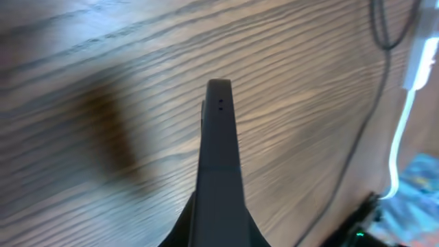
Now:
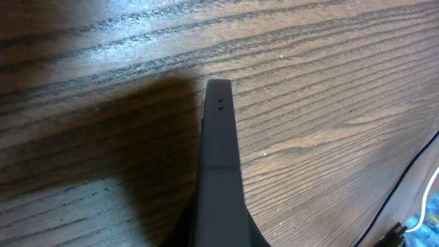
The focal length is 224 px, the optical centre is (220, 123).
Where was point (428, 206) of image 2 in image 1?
[413, 169]
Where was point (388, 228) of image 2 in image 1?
[360, 198]
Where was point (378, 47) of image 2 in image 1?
[237, 55]
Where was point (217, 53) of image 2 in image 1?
[37, 105]
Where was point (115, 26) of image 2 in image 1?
out of view
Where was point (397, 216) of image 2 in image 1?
[366, 186]
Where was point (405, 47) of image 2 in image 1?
[275, 46]
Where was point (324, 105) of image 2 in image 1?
[190, 115]
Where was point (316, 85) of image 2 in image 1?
[170, 102]
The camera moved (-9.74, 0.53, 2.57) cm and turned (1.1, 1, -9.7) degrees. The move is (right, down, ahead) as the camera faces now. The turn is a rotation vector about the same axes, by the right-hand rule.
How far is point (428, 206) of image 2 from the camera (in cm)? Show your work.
Match in image 1: (413, 169)
Lens distortion: small
With the camera's turn undone = (413, 169) rotated by (-1.1, -1, 9.7) degrees = (397, 204)
Shift in x = 397 − 428 = -31 px
Pixels from centre = 397 − 220 = 177 px
Depth = (focal length × move right − pixels from centre × move ahead) / shift = (224 × (-9.74) − 177 × 2.57) / (-31) = (-2181.76 − 454.89) / (-31) = -2636.65 / (-31) = 85.1 cm
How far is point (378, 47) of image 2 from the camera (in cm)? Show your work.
Match in image 1: (237, 55)
Lens distortion: small
With the camera's turn undone = (237, 55) rotated by (-1.1, -1, 9.7) degrees = (244, 63)
Shift in x = 244 − 378 = -134 px
Pixels from centre = 244 − 220 = 24 px
Depth = (focal length × move right − pixels from centre × move ahead) / shift = (224 × (-9.74) − 24 × 2.57) / (-134) = (-2181.76 − 61.68) / (-134) = -2243.44 / (-134) = 16.7 cm
